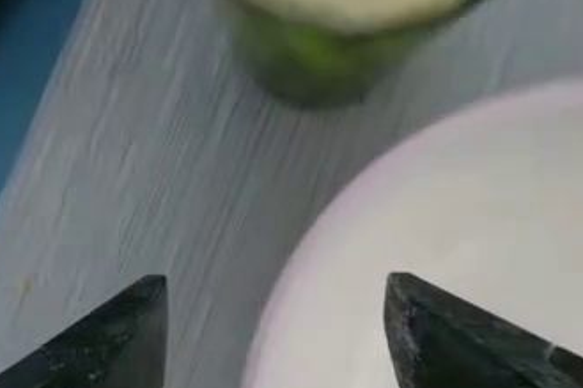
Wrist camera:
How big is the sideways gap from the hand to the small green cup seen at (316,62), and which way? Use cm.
Roughly 1.1 centimeters right.
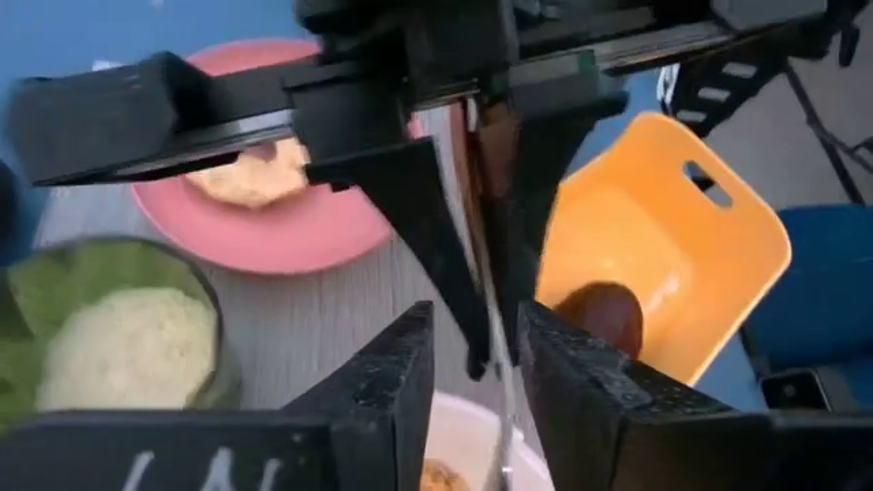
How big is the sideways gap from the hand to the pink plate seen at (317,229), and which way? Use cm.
Roughly 9.8 centimeters left.
